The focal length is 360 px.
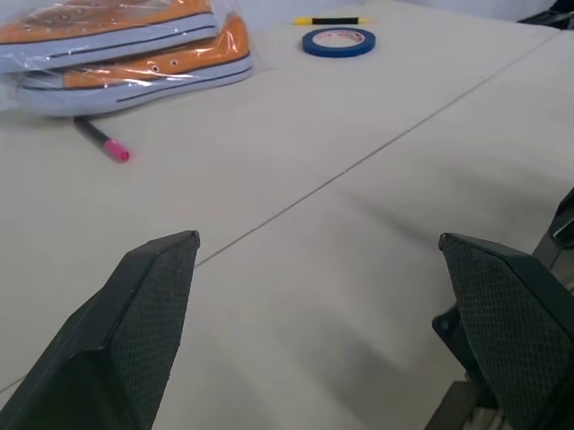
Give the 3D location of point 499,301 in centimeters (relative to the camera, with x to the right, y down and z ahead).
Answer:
(4.5, 1.8, 7.4)

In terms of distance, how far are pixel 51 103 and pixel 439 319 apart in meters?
0.42

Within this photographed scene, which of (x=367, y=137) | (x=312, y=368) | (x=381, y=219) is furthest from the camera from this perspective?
(x=367, y=137)

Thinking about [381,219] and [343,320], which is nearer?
[343,320]

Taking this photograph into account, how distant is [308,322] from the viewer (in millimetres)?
197

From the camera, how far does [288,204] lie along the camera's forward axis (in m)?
0.28

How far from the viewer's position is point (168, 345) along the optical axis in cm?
7.7

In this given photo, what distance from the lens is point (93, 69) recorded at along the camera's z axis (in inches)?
15.04

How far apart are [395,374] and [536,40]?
0.57 metres

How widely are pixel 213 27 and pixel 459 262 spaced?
43.7cm

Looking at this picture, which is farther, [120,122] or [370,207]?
[120,122]

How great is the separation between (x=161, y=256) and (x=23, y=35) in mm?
420

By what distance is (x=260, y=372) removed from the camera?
7.00 inches

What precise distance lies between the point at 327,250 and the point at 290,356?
7.7 cm

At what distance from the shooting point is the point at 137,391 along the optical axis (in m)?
0.06

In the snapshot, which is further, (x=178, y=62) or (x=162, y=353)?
(x=178, y=62)

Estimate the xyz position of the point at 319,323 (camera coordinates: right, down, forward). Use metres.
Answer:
(0.019, 0.058, 0.195)

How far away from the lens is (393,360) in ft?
0.58

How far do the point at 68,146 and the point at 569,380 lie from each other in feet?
1.41

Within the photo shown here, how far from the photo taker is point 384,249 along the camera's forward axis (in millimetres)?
232

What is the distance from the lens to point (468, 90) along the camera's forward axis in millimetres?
406

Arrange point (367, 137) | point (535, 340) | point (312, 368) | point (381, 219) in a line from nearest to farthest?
point (535, 340) < point (312, 368) < point (381, 219) < point (367, 137)

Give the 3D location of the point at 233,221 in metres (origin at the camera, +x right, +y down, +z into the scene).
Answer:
(-0.039, 0.002, 0.264)
